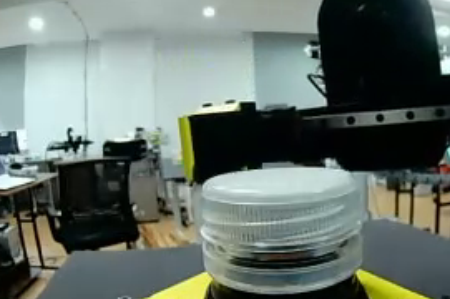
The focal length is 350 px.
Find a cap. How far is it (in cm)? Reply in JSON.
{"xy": [279, 228], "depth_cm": 8.1}
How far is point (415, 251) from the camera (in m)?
0.550
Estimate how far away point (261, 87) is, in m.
3.970
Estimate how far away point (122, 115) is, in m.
3.664
